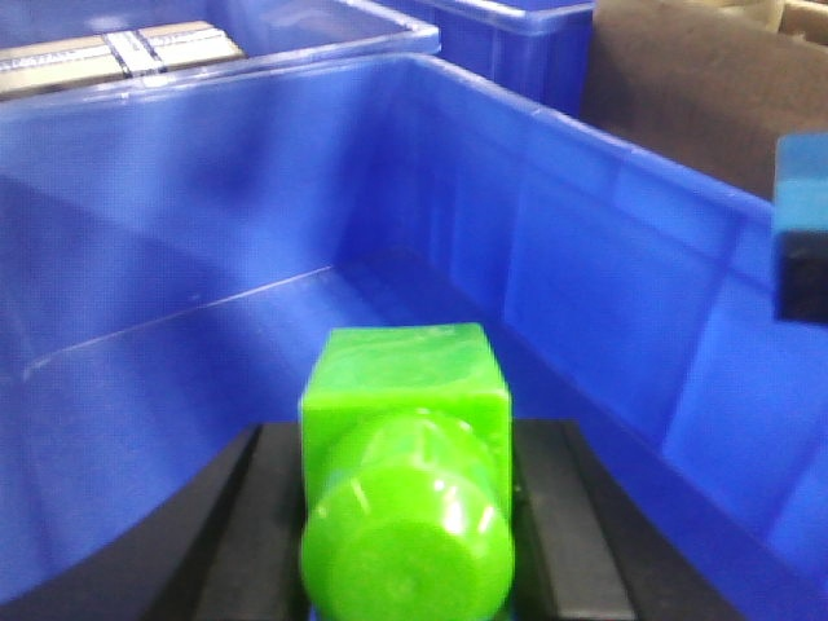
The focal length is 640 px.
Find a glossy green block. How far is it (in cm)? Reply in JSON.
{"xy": [404, 388], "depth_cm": 9.5}
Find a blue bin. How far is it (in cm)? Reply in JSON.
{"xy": [621, 259], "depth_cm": 33.4}
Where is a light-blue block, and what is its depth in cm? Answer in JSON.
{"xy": [802, 227], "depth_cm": 15.5}
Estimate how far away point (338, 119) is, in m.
0.46
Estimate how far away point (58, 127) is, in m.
0.36
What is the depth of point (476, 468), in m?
0.09
